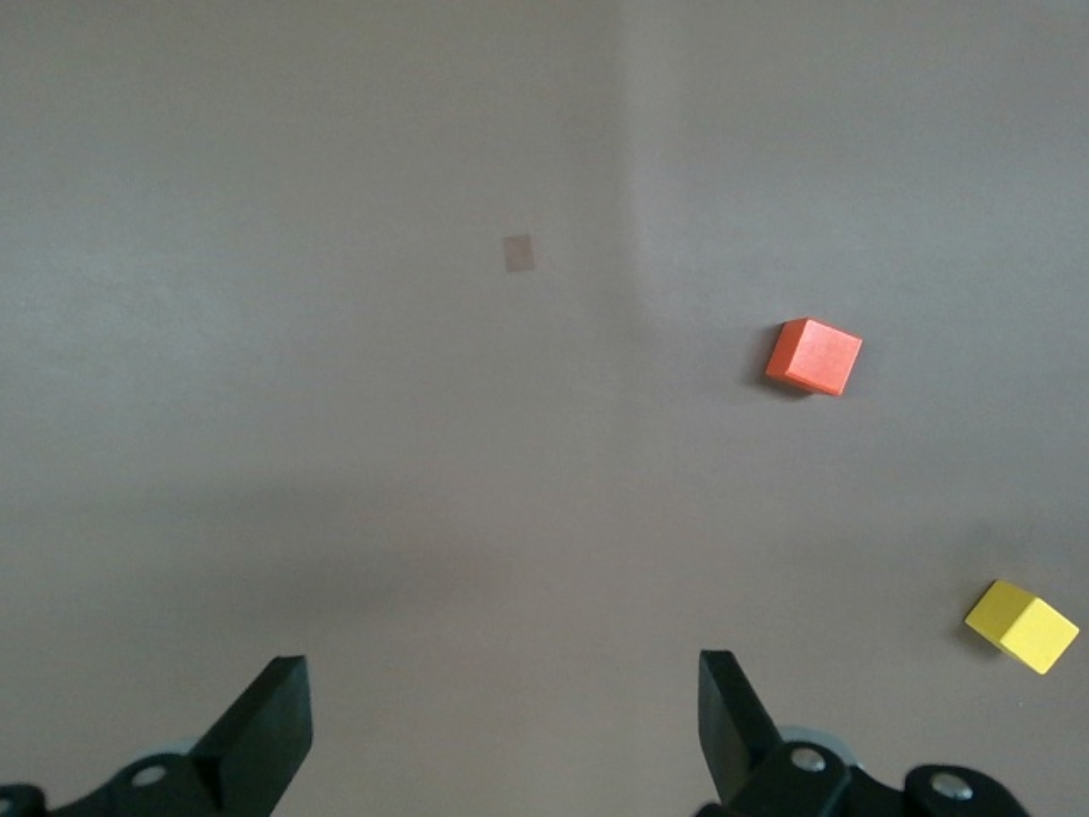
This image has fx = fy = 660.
> Does nudging the orange-red cube at (814, 353) on its right side, as the camera sees it, move it closer or farther, relative to the yellow cube at (1014, 620)?
Options: farther | closer
farther
> To keep a napkin apart from the orange-red cube at (814, 353), which side of the photo, left or right, should it be placed on?
Options: left | right
left
